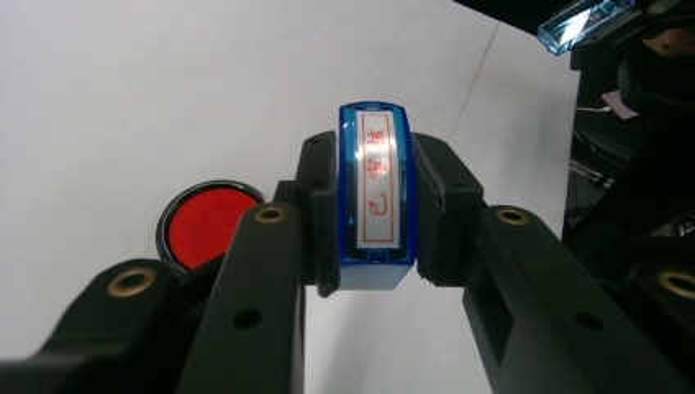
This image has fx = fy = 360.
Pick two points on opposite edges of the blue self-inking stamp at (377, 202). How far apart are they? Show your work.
Real size ≈ 5.9 cm
Edge pixels: (377, 102), (377, 288)
Size in pixels = 288 - 102 = 186 px
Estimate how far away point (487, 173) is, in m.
0.29
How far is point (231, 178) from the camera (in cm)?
24.0
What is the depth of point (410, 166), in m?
0.10
